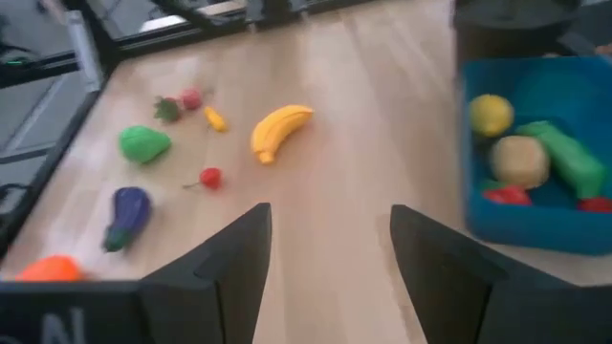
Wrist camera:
### how far to the orange ribbed toy fruit from gripper tips in each direction
[millimeters]
250 millimetres to the left, 136 millimetres down and 146 millimetres forward

### how far to the shallow teal-blue plastic container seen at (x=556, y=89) from gripper tips in each direction
[millimeters]
256 millimetres to the right, 21 millimetres up and 239 millimetres forward

### Say how far the tool tip is from the green vegetable seen at (x=579, y=167). [millimeters]
276 millimetres

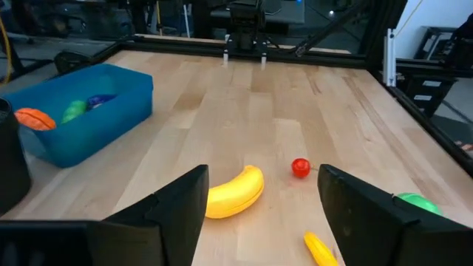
### how far to the curved yellow plastic banana seen at (x=232, y=196) from gripper tips in each direction
[millimeters]
17 millimetres to the left, 92 millimetres down and 120 millimetres forward

### Say how far the tool tip is from the red cherry. [millimeters]
215 millimetres

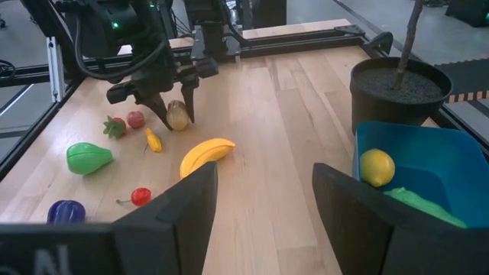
### how far to the green vegetable seen at (x=403, y=194) from gripper tips in each direction
[millimeters]
171 millimetres to the right, 105 millimetres down and 142 millimetres forward

### Say how far the tool tip is from the lemon. [millimeters]
245 millimetres

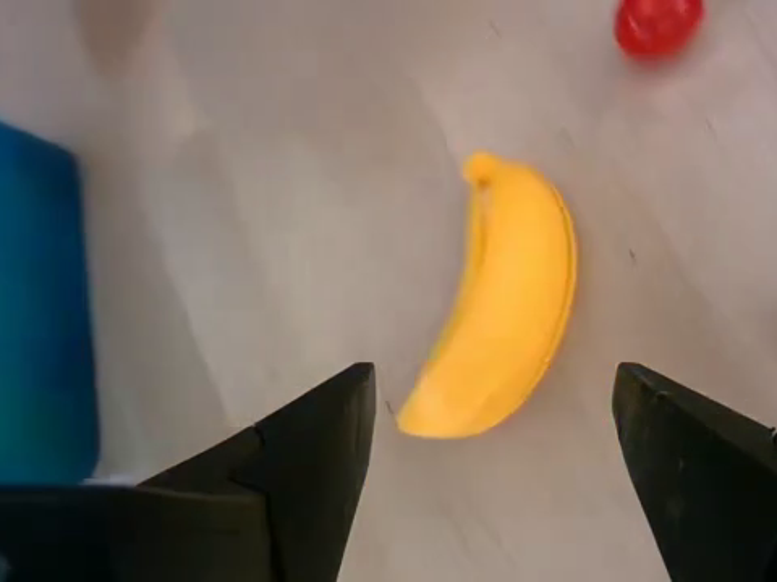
### how far to the red cherry from gripper tips in each direction
[millimeters]
48 millimetres to the right, 78 millimetres up and 67 millimetres forward

### Say how far the tool tip is from the curved yellow plastic banana seen at (x=488, y=362). [millimeters]
40 millimetres

